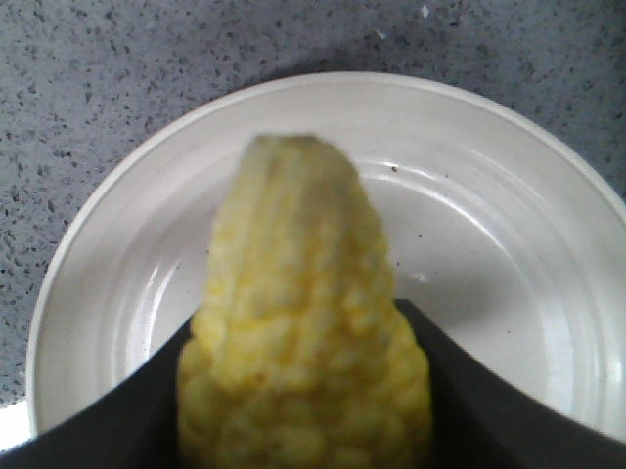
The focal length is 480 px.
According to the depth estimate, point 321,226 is 0.08 metres from the camera.
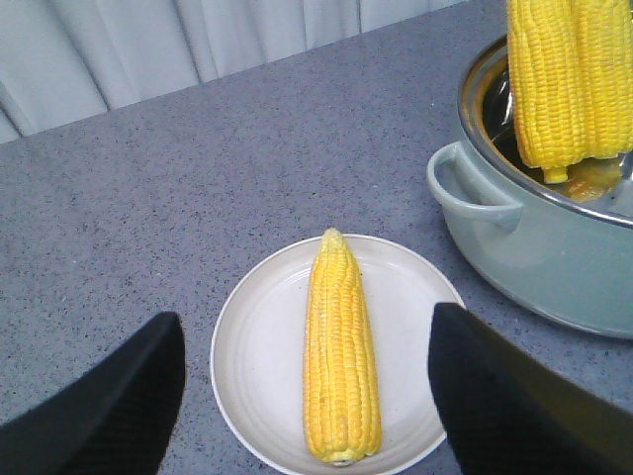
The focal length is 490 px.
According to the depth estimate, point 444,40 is 0.67 metres from the camera.
